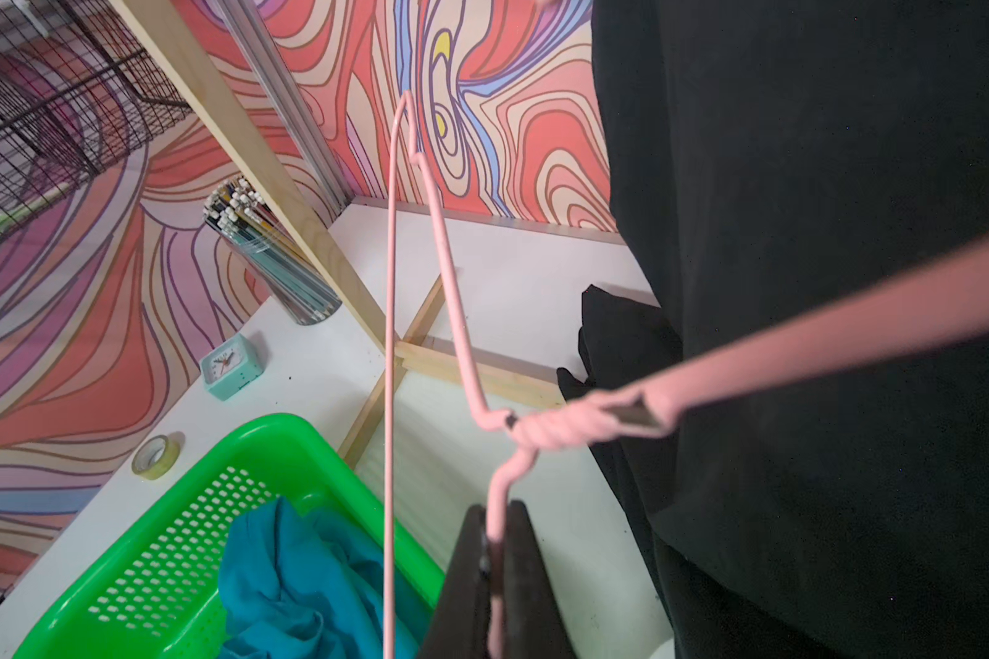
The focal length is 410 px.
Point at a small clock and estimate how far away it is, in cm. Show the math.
Location: (231, 365)
Endpoints: (216, 348), (243, 386)
Apparent span = √((243 − 216)² + (386 − 348)²) = 47 px
True span ≈ 6.4 cm
Depth = focal length × true span ÷ apparent span = 410 × 6.4 ÷ 47 = 55.8 cm
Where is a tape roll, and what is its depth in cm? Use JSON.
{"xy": [157, 455], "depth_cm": 49.8}
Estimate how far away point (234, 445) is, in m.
0.38
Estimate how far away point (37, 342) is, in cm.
47.6
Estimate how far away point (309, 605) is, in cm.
31.7
